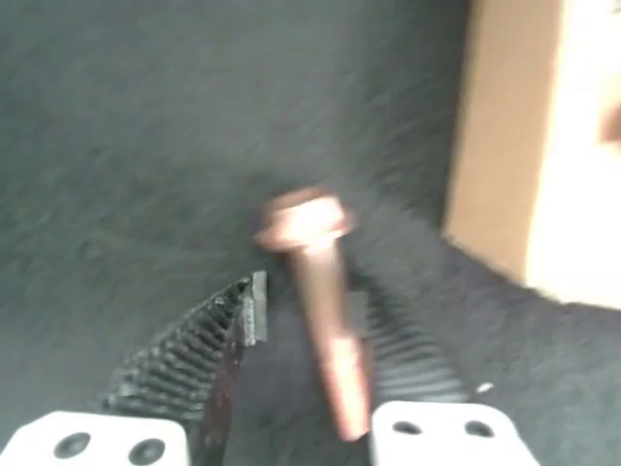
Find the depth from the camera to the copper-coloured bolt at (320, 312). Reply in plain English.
The copper-coloured bolt at (320, 312) sits about 11 cm away.

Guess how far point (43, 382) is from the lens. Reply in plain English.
11 cm or so.

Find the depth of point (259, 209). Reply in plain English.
11 cm, roughly.

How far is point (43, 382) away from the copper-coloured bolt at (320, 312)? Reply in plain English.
That's roughly 7 cm.

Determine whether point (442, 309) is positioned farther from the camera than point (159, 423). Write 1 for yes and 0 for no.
1

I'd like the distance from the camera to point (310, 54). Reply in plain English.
Around 10 cm.

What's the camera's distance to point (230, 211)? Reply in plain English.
It's 11 cm away.

